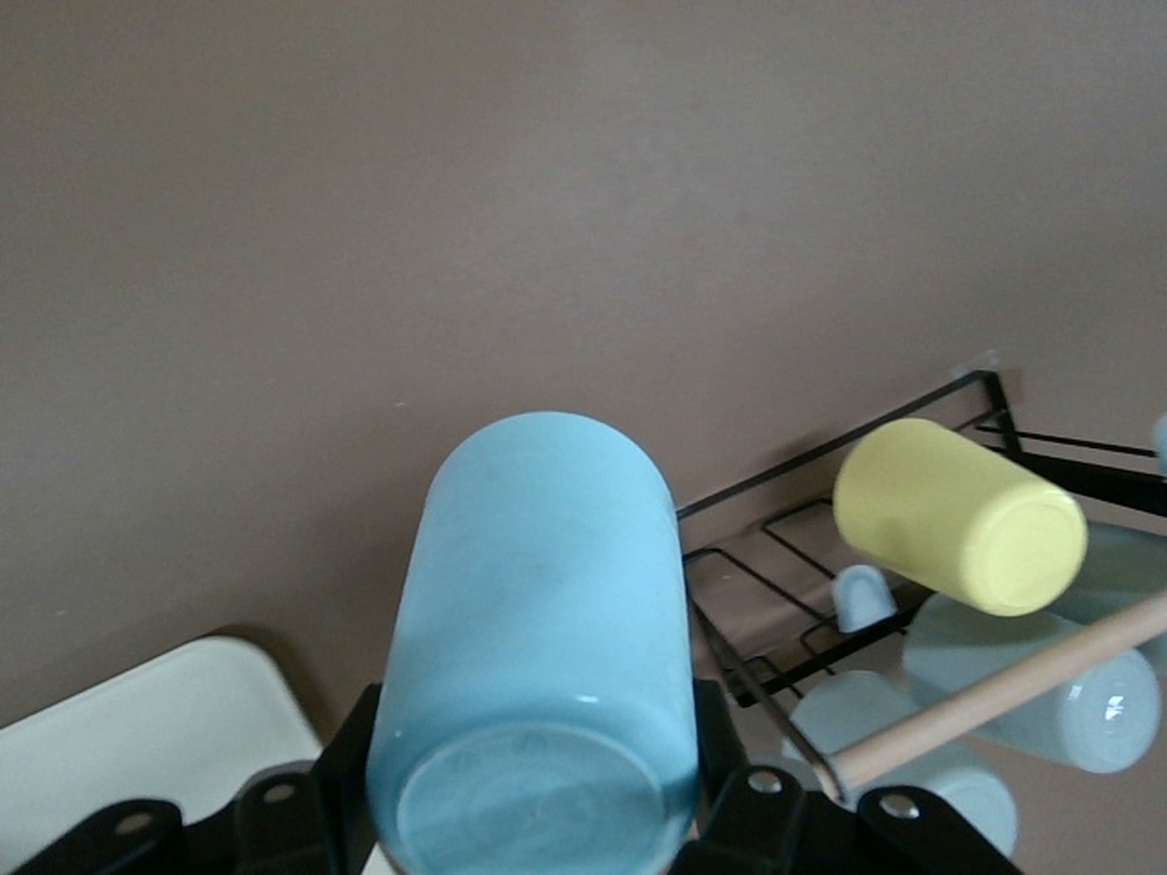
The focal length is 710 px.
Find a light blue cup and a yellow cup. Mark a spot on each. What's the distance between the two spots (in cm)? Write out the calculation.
Light blue cup: at (533, 751), depth ≈ 11.3 cm
Yellow cup: at (941, 511), depth ≈ 28.8 cm
Difference across the image ≈ 15.5 cm
Depth difference = 28.8 − 11.3 = 17.5 cm
Distance = √(difference across the image² + depth difference²) = √(15.5² + 17.5²) = 23.4 cm
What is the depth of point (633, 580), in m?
0.141
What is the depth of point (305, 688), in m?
0.399
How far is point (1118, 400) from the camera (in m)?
0.456
